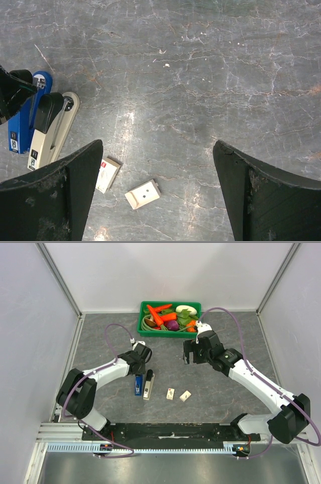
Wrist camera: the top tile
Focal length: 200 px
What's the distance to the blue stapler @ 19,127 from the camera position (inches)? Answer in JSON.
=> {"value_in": 12.6}
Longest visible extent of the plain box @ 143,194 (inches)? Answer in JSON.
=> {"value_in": 2.3}
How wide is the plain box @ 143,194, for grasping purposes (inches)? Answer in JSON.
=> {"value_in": 1.3}
